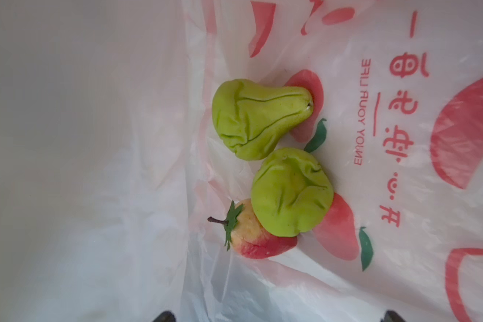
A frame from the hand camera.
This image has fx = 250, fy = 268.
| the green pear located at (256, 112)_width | 6 cm. |
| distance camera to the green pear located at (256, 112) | 18 cm. |
